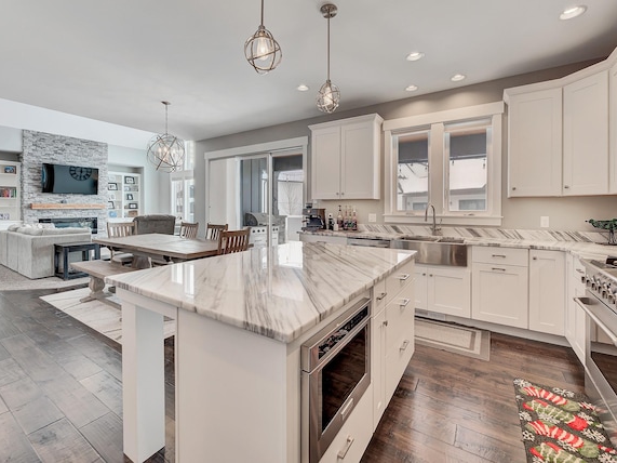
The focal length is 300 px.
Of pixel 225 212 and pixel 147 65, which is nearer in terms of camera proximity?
pixel 147 65

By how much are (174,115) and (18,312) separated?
10.9 ft

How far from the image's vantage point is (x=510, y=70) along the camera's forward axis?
10.6 feet

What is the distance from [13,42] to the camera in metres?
2.76

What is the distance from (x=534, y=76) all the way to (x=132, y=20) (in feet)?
12.9

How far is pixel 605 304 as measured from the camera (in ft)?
5.20

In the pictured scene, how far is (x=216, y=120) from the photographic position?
505 cm

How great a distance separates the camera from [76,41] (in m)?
2.73

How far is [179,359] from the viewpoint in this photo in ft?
3.60

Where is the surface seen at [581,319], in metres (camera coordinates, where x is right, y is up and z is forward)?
(2.00, -0.64, 2.21)

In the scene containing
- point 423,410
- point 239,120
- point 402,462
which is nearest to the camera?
point 402,462

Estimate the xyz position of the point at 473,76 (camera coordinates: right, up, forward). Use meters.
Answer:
(1.84, 1.72, 3.35)

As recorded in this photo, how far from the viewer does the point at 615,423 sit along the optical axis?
57.6 inches

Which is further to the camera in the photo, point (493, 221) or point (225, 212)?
point (225, 212)

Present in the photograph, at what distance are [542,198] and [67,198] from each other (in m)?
11.1

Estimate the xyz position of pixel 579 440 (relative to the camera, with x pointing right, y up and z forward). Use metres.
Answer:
(1.43, -1.10, 1.59)

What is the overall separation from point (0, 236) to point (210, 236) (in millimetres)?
4638

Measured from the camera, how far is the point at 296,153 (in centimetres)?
513

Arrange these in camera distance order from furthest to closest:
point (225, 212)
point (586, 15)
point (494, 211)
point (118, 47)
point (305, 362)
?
point (225, 212), point (494, 211), point (118, 47), point (586, 15), point (305, 362)

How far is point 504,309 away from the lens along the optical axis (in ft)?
9.46

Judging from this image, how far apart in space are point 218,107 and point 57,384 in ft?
12.3

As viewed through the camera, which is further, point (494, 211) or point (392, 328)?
point (494, 211)

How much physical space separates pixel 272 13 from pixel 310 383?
2.63m
